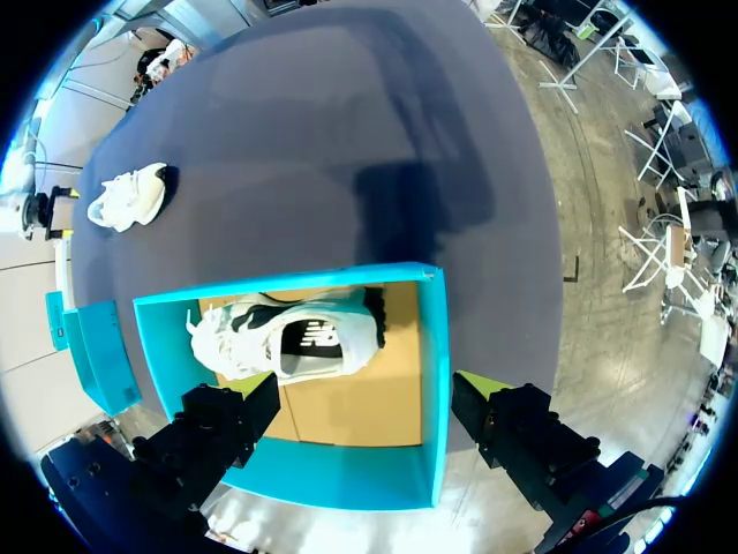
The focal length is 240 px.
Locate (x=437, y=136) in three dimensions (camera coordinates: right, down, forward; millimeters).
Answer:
(99, -205, 289)

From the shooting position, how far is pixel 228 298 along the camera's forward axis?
13.30 inches

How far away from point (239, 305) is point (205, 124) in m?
0.367

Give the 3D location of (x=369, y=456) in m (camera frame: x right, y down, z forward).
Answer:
(0.004, 0.277, 0.319)

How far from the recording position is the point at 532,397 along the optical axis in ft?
0.217

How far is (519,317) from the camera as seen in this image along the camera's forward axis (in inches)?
11.92

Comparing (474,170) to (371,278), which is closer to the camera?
(371,278)

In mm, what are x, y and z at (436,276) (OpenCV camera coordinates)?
(50, -4, 171)

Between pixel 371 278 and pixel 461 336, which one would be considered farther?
pixel 461 336

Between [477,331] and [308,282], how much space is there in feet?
0.808

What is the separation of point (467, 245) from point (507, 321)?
12.5 cm

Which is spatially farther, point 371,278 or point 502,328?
point 502,328

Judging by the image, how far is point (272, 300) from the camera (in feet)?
1.057

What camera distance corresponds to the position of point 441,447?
18.7 centimetres

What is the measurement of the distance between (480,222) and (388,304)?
0.167 metres

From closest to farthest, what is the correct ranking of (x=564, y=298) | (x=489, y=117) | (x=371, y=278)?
(x=371, y=278)
(x=489, y=117)
(x=564, y=298)

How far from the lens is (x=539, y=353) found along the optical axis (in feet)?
0.998

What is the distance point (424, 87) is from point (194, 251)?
1.528ft

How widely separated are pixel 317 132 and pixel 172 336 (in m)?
0.377

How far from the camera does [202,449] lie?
45 mm

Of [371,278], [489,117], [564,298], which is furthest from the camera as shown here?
[564,298]

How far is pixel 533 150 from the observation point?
274 mm

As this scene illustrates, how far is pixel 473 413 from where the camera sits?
0.272 feet
